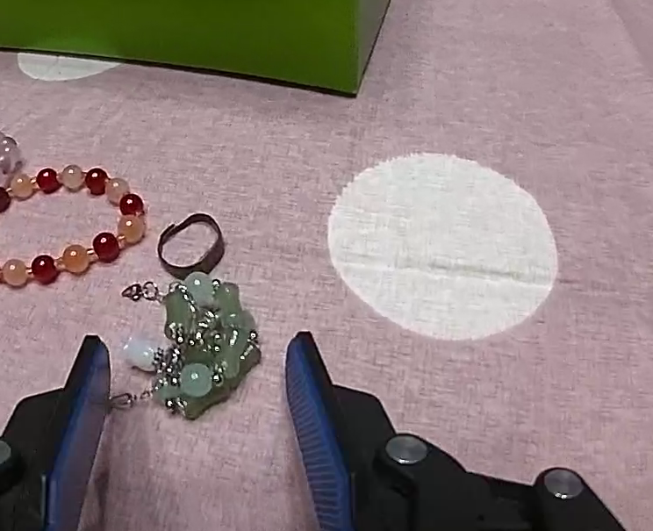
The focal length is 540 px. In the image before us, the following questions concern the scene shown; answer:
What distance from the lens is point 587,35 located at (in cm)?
22.9

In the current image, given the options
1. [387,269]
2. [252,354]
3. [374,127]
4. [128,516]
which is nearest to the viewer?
[128,516]

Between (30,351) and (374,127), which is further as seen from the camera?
(374,127)

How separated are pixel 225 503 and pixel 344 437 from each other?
1.77 inches

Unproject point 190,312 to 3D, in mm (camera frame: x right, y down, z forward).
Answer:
(-34, 12, 134)

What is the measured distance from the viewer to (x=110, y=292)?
0.482ft

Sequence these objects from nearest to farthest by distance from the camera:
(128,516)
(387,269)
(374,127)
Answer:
(128,516) < (387,269) < (374,127)

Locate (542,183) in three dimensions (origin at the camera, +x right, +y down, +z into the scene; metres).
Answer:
(0.075, -0.026, 0.174)

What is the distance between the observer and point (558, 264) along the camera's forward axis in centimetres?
15.6

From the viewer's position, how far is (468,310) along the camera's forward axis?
147 mm

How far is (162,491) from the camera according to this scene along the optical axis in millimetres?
117

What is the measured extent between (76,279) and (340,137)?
10.0 centimetres

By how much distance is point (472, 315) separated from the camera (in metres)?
0.146

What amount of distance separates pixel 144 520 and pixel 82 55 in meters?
0.199

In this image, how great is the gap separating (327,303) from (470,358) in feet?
0.137

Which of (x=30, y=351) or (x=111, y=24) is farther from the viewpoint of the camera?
(x=111, y=24)

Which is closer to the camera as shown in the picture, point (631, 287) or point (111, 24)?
point (631, 287)

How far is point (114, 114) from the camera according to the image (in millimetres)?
190

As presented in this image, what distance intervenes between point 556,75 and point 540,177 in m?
0.065

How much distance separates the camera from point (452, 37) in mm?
222

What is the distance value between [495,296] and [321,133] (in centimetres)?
8.2

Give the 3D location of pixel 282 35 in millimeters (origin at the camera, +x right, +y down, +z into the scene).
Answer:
(-13, -81, 180)

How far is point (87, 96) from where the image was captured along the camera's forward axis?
0.647ft
